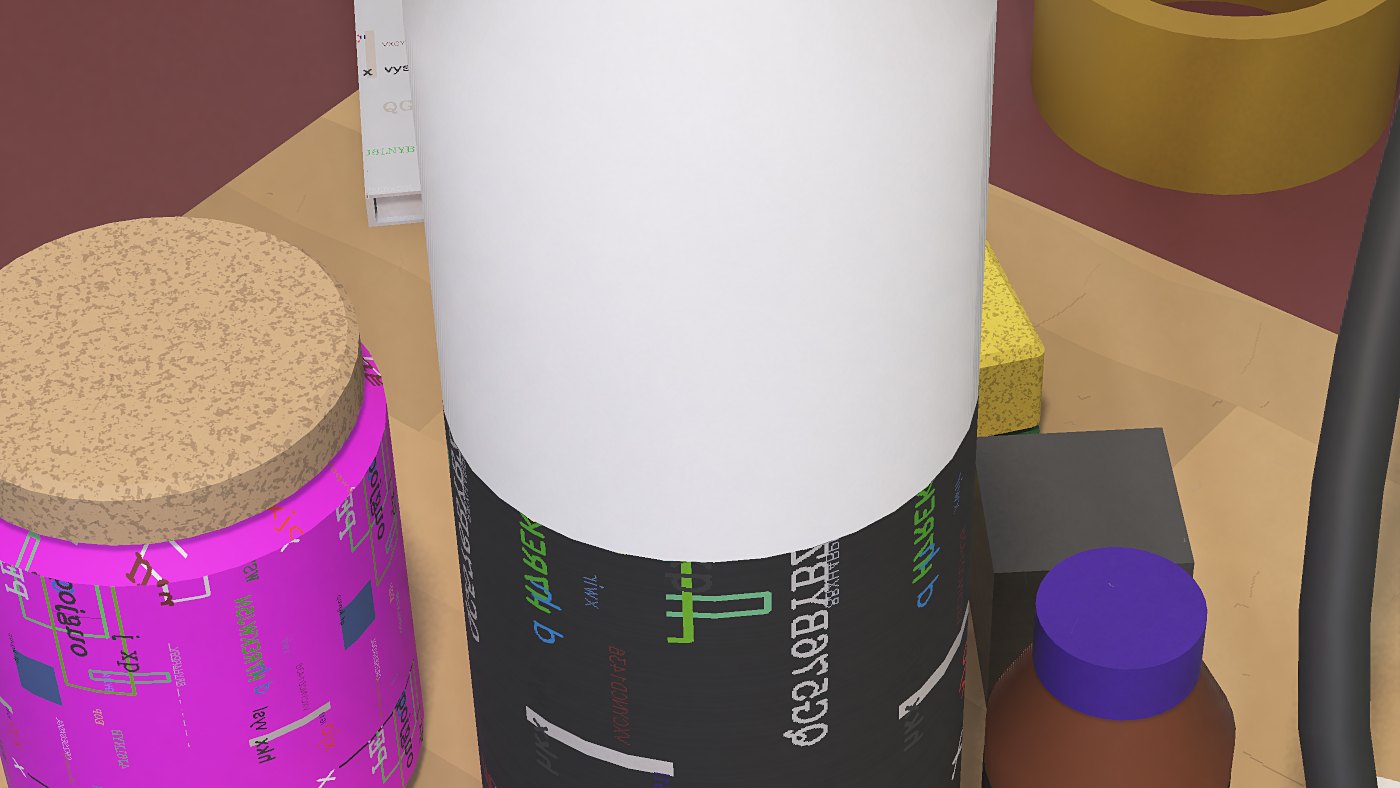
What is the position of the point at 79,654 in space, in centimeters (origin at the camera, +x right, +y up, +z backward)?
(-11.5, -4.8, -58.3)

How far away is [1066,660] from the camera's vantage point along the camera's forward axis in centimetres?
54.7

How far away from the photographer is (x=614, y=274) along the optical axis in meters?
0.448

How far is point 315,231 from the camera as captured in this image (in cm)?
79.4

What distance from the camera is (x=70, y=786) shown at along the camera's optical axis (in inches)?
24.13

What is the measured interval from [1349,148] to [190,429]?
0.353 meters

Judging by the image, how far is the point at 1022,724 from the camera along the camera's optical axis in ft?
1.847

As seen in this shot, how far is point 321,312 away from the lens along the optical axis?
59.3cm

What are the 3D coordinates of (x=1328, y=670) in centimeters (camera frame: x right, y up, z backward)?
(11.0, -4.8, -54.9)

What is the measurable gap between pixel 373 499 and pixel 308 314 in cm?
3.7

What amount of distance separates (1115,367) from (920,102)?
317mm

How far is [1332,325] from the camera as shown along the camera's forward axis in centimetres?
76.0

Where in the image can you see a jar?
(197, 520)

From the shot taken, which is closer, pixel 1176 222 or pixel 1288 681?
pixel 1288 681

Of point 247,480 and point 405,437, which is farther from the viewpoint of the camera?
point 405,437

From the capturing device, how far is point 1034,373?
71.1cm

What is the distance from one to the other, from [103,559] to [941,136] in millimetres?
197
